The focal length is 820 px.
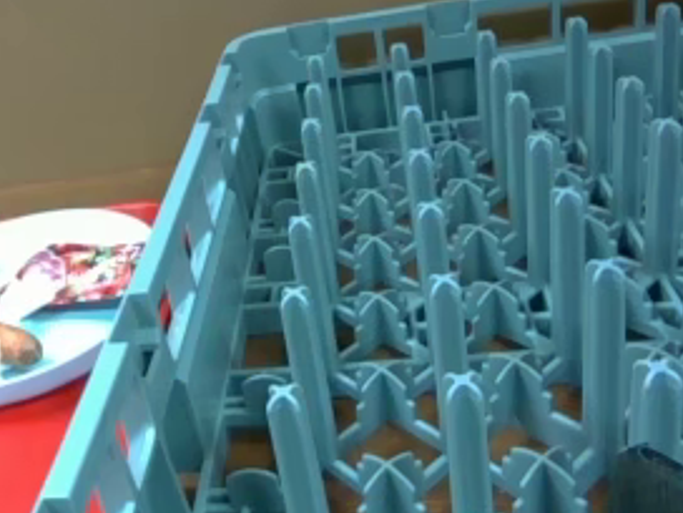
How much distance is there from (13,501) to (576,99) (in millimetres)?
398

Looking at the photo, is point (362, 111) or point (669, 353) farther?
point (362, 111)

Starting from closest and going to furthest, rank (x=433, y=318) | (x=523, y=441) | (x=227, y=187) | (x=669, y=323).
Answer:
1. (x=433, y=318)
2. (x=523, y=441)
3. (x=669, y=323)
4. (x=227, y=187)

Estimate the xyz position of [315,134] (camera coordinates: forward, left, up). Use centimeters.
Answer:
(44.1, 1.5, 6.6)

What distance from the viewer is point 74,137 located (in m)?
0.620

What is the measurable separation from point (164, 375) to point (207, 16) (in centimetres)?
34.9

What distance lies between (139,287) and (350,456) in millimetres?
112

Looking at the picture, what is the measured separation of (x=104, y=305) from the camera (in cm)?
44.2

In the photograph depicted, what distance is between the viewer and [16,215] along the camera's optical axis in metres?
0.595

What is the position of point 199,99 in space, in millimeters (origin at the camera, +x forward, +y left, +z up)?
(604, 108, 119)

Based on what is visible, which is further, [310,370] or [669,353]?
[669,353]

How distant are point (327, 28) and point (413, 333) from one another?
0.251 m

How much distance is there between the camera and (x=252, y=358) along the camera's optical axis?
409mm

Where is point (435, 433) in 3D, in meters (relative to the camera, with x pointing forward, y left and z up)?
(0.337, -0.035, -0.069)

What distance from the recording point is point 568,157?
1.730 ft

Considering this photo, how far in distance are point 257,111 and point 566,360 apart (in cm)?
28.6

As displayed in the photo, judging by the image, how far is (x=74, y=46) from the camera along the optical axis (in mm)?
579

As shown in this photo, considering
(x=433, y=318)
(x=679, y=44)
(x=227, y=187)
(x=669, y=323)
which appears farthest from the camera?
(x=679, y=44)

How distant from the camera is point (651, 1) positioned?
54.9cm

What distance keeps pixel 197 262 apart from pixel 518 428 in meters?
0.148

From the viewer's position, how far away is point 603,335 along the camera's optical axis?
0.972 feet

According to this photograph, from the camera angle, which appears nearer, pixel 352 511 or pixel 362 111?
pixel 352 511

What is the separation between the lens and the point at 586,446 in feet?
1.072
